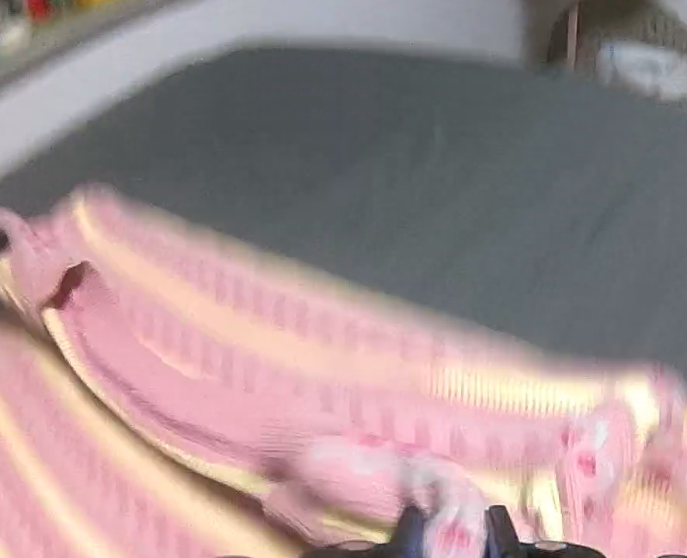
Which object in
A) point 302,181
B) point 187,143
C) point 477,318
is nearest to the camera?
point 477,318

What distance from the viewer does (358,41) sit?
115.4 cm

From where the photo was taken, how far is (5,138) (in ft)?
2.334

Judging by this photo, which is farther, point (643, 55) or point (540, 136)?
point (643, 55)

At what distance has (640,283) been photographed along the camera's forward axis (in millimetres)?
317

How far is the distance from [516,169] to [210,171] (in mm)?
276

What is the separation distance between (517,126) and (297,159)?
0.649 ft

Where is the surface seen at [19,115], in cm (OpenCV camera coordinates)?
(-46.8, -24.9, 71.6)

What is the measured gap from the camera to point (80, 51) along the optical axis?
0.751m

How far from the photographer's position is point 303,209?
44.1 centimetres

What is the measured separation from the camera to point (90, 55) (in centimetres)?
76.7

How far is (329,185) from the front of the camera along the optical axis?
463mm

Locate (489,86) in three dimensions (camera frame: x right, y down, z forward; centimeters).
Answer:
(14.6, -21.1, 58.6)

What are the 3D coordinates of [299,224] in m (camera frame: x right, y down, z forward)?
(-0.033, -0.040, 0.425)

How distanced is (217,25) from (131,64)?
168mm

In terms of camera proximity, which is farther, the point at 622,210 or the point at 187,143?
the point at 187,143

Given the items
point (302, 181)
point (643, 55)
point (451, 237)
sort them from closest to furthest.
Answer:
point (451, 237) → point (302, 181) → point (643, 55)

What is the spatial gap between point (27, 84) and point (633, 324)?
31.79 inches

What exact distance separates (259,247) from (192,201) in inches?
4.64

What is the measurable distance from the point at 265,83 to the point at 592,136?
424 mm

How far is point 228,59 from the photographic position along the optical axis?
86.2 cm

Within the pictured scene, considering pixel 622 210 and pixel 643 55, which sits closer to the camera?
pixel 622 210

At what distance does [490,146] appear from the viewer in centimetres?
47.7
